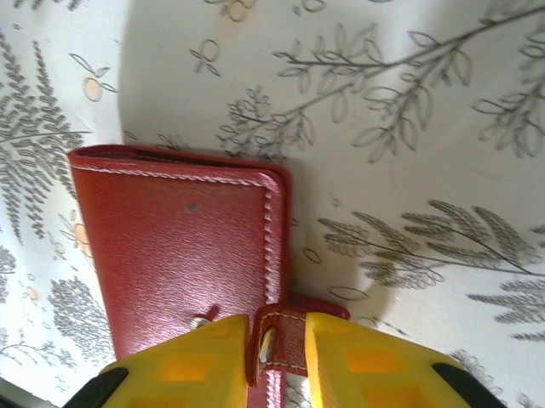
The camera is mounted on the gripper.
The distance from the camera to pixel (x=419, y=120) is 74 mm.
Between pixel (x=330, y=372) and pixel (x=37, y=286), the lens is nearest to pixel (x=330, y=372).
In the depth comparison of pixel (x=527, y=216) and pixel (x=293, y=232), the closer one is pixel (x=527, y=216).
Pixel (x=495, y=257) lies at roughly 77 mm from the camera.
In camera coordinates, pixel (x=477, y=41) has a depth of 65 mm.
